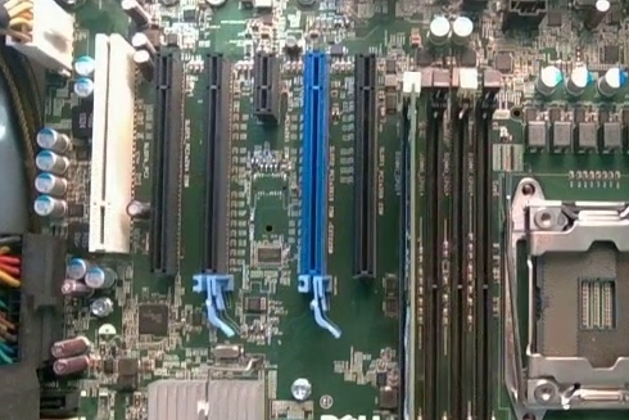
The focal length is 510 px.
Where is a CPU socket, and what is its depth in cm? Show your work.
Pixel: (594, 311)
Opposite edges: (596, 202), (598, 409)
Size in the image = √((598 - 596)² + (409 - 202)²) = 207 px
Real size ≈ 8.4 cm
Depth = focal length × real size / size in the image = 510 × 8.4 / 207 = 20.7 cm
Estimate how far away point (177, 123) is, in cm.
20.7
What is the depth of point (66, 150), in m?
0.209
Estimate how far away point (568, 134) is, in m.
0.207
